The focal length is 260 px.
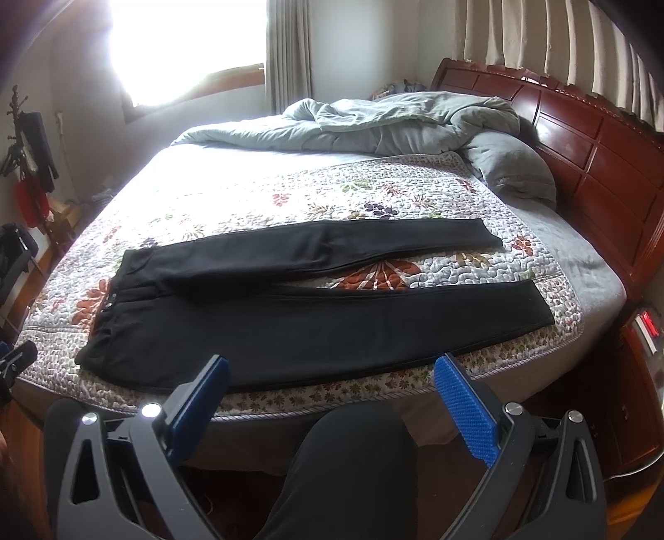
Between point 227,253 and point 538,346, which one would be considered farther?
point 227,253

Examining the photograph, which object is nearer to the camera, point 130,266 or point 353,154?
point 130,266

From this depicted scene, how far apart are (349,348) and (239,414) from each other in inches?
6.94

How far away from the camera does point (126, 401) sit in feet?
0.883

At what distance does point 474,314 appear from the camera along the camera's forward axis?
1.233ft

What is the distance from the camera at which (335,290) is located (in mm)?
419

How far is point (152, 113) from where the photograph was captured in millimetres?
1456

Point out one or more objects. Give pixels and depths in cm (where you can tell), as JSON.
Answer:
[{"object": "dark-clothed knee", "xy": [357, 440], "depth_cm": 22.2}, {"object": "wooden headboard", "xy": [581, 137]}]

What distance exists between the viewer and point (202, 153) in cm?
115.9

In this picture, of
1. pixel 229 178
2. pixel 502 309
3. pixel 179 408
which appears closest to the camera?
pixel 179 408

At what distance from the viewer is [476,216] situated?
0.591 metres

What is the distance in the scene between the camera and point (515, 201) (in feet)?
2.175

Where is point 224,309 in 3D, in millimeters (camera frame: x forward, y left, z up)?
(387, 173, -42)

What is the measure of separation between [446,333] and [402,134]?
80.8 cm

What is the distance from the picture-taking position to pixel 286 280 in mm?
433

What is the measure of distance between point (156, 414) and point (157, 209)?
0.891 metres

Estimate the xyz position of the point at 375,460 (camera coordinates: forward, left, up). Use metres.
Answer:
(0.201, -0.042, -0.170)

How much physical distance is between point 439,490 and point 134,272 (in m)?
1.005
